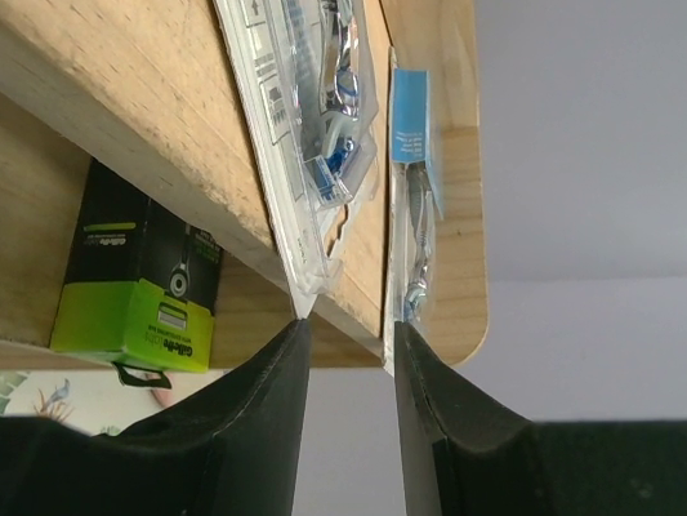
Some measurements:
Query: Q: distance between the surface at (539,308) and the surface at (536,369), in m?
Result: about 0.100 m
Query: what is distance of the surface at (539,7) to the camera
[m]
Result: about 0.394 m
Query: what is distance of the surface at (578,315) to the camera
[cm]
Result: about 77.9 cm
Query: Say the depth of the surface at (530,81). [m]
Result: about 0.461 m
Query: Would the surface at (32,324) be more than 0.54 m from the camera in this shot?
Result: no
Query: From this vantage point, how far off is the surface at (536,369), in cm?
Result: about 76.3 cm
